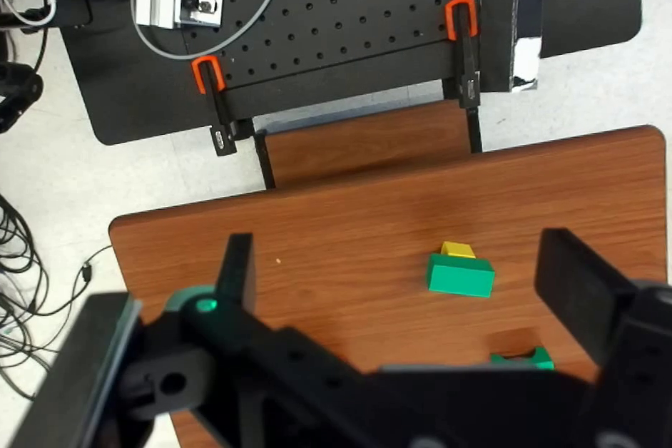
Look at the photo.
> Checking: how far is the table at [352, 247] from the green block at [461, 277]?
Roughly 12.5 centimeters in a straight line.
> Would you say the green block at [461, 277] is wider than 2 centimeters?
Yep
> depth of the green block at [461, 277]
Depth: 52.0 centimeters.
